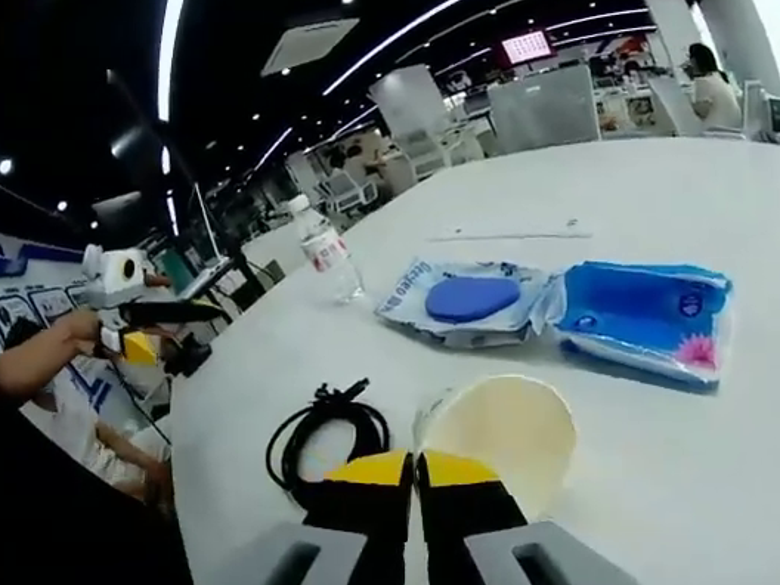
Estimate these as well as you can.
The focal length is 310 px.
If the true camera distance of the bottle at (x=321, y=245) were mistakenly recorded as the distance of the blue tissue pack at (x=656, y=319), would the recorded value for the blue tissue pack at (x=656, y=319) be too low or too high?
Too high.
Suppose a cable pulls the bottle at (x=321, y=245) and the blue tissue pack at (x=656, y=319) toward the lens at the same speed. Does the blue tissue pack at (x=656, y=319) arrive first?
Yes.
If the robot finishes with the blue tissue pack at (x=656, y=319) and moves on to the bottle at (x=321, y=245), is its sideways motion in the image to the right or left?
Left.
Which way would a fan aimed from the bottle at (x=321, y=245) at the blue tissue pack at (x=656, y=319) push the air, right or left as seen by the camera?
Right.
